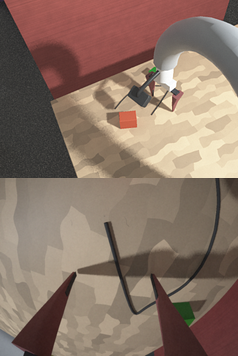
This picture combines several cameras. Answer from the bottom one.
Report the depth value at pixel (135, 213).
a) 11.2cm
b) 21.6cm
a) 11.2cm

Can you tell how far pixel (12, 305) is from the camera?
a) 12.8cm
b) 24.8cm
b) 24.8cm

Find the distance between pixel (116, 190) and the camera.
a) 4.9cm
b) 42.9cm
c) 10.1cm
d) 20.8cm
c) 10.1cm

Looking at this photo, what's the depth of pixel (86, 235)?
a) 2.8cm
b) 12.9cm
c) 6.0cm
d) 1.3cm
b) 12.9cm

